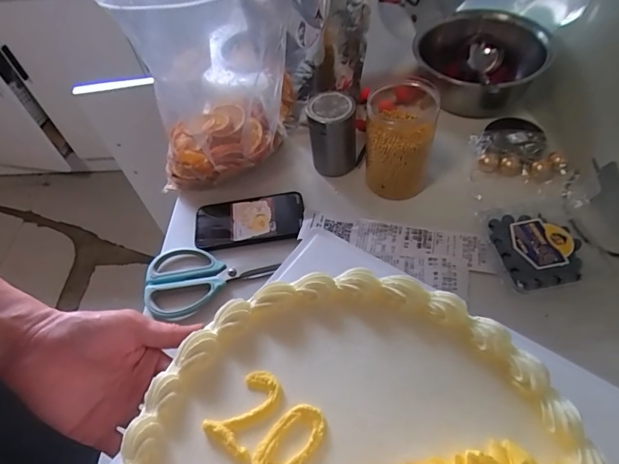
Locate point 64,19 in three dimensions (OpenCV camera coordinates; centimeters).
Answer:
(-69.3, -60.1, 118.5)

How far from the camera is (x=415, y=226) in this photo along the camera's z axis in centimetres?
53.8

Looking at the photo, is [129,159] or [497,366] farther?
[129,159]

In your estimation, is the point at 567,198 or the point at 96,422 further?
the point at 567,198

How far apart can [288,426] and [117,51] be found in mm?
1276

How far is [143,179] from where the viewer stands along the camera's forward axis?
1.09 m

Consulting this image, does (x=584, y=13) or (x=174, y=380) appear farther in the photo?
(x=584, y=13)

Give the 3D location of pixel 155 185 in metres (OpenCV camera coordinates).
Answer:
(-0.399, -0.119, 1.083)

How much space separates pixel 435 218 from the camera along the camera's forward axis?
0.55 m

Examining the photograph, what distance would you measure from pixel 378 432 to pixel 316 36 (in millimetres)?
498

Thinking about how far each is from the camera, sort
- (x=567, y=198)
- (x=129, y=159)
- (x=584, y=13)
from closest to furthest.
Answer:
(x=567, y=198) < (x=584, y=13) < (x=129, y=159)

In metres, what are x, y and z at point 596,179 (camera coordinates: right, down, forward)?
(0.358, -0.065, 0.524)

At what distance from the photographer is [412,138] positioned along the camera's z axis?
0.51m

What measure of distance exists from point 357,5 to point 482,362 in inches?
19.89

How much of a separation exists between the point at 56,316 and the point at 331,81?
1.486 feet

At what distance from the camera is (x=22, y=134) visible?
1.55 metres

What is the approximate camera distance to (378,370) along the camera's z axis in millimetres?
216

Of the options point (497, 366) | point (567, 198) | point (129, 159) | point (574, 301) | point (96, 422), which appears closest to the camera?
point (497, 366)

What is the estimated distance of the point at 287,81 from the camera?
60.9cm

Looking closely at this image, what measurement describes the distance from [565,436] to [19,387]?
357mm

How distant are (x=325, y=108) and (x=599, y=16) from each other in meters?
0.45

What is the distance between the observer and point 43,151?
1.61 m

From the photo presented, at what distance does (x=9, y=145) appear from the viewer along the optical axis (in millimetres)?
1639
